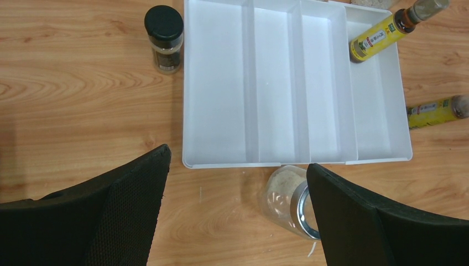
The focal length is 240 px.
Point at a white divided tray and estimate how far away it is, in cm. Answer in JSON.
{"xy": [288, 105], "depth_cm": 39.1}
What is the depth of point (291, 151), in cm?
38.1
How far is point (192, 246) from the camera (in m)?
0.328
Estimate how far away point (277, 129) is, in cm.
38.0
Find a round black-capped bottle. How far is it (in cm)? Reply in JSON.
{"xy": [163, 19], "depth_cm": 25.3}
